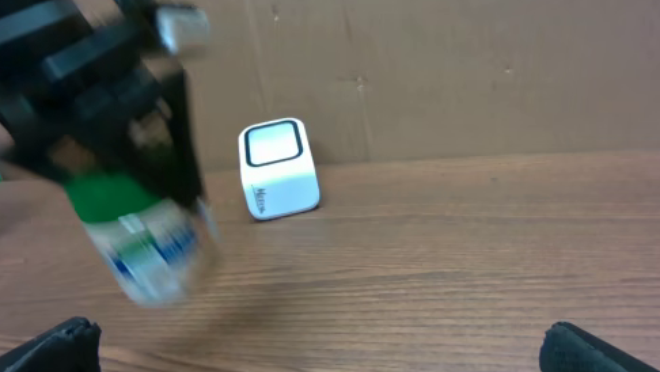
Q: So how far away from us is point [566, 166] in this picture? (in cm) Just the number.
A: 53.3
Q: Quick one: depth of point [364, 129]? (in cm) Just the number.
A: 63.5
Q: Give me the depth of point [353, 242]. (in cm) Just the number.
A: 47.0
Q: Identify the one closer to the camera: point [200, 255] or point [486, 154].
A: point [200, 255]
Q: Camera-to-point [110, 155] range? (in cm) Just the number.
A: 21.0
Q: Could you check if point [129, 159] is closer to the camera than 45cm?
A: yep
